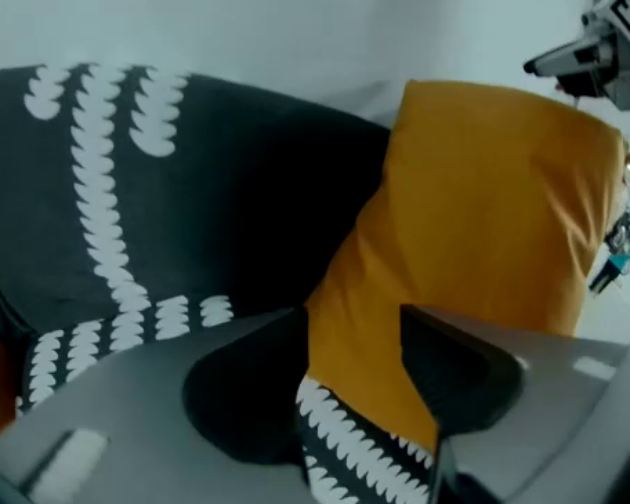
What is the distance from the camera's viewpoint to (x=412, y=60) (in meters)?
0.256

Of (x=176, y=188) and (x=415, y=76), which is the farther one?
(x=415, y=76)

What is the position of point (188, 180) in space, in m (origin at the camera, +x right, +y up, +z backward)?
(-0.138, 0.070, -0.207)

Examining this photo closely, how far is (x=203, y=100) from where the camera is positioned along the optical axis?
17.4 centimetres

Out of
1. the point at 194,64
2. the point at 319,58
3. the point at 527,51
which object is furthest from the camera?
the point at 527,51

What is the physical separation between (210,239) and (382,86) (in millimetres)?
368

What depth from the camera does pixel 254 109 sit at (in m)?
0.206

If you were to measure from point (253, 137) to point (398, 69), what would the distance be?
0.297 metres

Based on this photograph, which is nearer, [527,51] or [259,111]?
[259,111]

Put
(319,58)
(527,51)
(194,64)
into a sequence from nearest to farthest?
(194,64), (319,58), (527,51)

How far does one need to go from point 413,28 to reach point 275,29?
253mm

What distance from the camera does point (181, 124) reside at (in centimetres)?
17.5

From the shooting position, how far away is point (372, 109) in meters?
0.309

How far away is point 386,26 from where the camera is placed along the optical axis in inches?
7.85

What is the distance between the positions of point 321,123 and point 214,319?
0.992 feet

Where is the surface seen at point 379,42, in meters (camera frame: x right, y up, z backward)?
(0.084, 0.333, -0.218)

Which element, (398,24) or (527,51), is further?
(527,51)

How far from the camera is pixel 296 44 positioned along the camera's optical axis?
19.6cm

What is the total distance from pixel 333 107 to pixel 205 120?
20.0 cm

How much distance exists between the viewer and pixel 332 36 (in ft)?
0.650

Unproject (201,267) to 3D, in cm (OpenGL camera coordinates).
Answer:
(-15.0, -2.3, -27.4)

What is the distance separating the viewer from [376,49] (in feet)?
0.747

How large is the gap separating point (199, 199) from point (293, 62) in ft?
0.695
